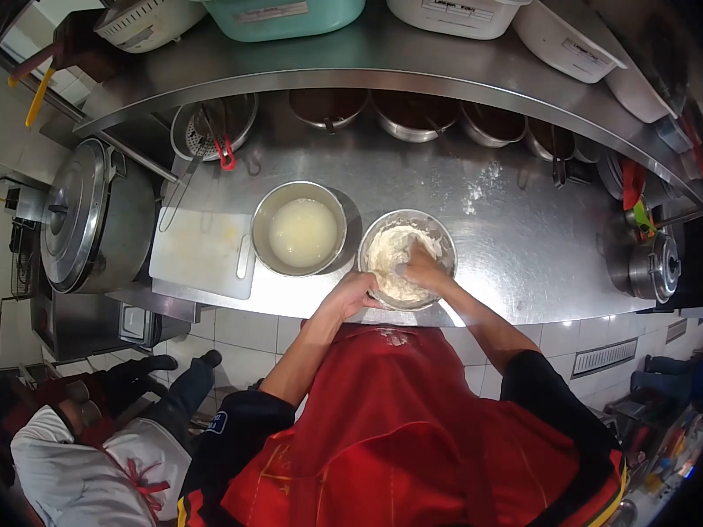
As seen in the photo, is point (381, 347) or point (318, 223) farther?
point (318, 223)

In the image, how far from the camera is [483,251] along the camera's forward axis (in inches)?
22.86

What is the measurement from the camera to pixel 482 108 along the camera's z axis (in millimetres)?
519

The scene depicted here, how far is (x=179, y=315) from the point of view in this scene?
861 mm

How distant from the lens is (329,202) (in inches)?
22.47

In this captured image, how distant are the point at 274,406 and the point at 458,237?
0.51 metres

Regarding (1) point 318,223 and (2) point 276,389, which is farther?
(1) point 318,223

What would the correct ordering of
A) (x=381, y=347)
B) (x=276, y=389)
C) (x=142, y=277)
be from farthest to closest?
(x=142, y=277) > (x=381, y=347) > (x=276, y=389)

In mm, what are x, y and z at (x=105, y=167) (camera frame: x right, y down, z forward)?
(-670, -250, 468)

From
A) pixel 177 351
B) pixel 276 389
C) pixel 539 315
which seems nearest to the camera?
pixel 276 389

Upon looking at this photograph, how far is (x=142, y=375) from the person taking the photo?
1.33 metres

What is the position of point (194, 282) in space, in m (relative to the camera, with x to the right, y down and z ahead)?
(-0.385, 0.052, 0.585)

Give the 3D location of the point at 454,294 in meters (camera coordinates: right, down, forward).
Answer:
(0.172, 0.054, 0.427)

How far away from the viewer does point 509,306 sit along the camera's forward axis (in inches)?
22.07

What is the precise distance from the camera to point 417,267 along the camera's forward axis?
0.46 meters

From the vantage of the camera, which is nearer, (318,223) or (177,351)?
(318,223)

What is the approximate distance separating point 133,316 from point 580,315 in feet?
5.73

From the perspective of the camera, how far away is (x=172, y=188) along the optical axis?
2.001 ft

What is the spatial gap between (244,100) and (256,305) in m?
0.54

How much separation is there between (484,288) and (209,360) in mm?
1455

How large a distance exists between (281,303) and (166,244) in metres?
0.35

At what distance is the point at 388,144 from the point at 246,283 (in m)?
0.48

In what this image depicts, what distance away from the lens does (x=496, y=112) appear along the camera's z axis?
50.8 cm
